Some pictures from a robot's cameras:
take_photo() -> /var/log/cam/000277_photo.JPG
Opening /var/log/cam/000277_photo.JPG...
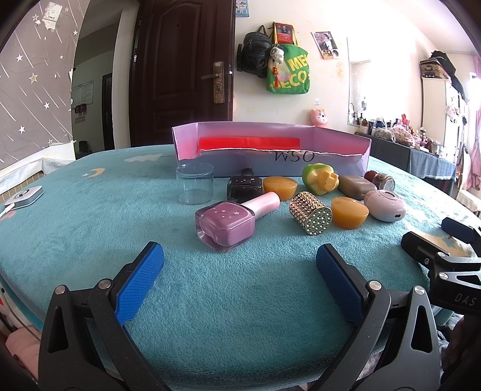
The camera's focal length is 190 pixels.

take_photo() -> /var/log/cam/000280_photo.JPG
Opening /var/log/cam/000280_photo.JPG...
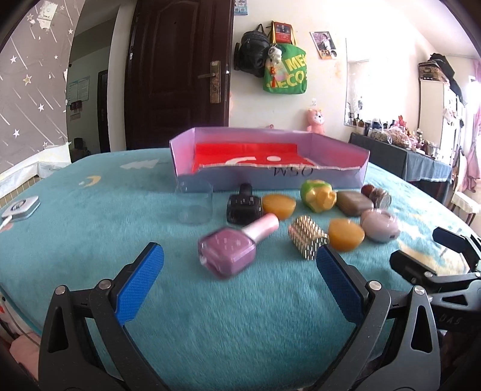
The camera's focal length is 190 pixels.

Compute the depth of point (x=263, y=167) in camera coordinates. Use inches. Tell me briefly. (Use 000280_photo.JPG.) Approximately 9.0 inches.
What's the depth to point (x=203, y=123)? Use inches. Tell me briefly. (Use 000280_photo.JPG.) Roughly 41.0 inches from the viewpoint.
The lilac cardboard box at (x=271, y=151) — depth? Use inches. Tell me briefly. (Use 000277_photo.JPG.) About 9.1 inches from the camera.
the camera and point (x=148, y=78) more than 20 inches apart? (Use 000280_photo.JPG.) Yes.
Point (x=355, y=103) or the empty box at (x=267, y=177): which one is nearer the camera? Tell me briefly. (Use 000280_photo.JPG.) The empty box at (x=267, y=177) is closest.
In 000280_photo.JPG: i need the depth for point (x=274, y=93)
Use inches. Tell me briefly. It's roughly 45.9 inches from the lens.
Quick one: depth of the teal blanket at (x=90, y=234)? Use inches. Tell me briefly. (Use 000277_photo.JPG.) 4.7 inches.
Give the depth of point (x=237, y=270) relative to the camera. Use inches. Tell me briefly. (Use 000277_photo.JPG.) The depth is 4.1 inches.
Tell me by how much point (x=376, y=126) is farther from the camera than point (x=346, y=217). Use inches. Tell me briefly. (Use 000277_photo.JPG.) 44.8 inches more distance.
